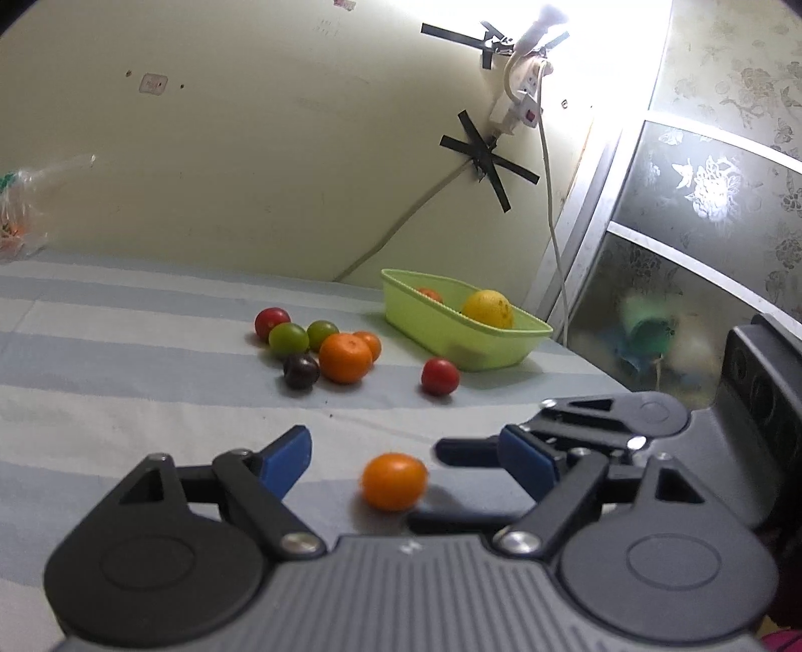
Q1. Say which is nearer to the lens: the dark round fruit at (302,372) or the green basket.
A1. The dark round fruit

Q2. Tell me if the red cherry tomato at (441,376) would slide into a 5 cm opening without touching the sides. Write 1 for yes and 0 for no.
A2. 1

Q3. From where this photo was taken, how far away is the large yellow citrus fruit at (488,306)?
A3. 42.3 cm

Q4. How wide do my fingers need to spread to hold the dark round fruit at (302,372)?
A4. 2.5 cm

